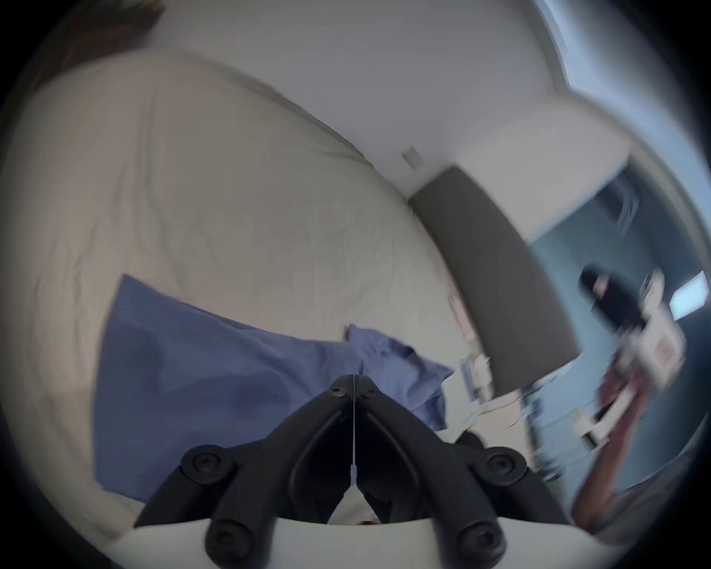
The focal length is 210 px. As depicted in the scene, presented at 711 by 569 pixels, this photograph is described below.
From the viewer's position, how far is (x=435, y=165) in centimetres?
134.7

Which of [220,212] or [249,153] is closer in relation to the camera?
[220,212]

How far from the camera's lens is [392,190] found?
148.7cm

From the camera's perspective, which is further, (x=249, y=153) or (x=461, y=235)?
(x=461, y=235)

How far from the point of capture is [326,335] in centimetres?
26.4

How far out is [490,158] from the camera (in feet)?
3.995

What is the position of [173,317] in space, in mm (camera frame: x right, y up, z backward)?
(-150, -27, -129)

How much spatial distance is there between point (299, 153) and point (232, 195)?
34.9 centimetres

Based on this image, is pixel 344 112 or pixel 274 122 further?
pixel 344 112

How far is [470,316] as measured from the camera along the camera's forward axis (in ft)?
3.317

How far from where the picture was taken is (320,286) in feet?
0.991

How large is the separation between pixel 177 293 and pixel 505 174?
1.749m

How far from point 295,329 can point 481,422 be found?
3.314 feet

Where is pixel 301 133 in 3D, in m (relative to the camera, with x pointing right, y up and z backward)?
(-0.193, 0.547, -0.612)

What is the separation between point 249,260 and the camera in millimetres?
222

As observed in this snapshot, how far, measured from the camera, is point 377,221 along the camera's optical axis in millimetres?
704

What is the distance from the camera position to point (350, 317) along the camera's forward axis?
1.058 feet

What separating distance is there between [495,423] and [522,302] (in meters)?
0.630

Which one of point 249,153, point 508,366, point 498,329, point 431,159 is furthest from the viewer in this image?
point 431,159

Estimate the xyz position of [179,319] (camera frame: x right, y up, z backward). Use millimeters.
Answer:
(-145, -29, -133)

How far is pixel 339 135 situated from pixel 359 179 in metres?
0.530

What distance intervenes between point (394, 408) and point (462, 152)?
1.782m

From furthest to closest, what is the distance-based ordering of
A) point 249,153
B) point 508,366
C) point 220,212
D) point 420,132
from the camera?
1. point 420,132
2. point 508,366
3. point 249,153
4. point 220,212
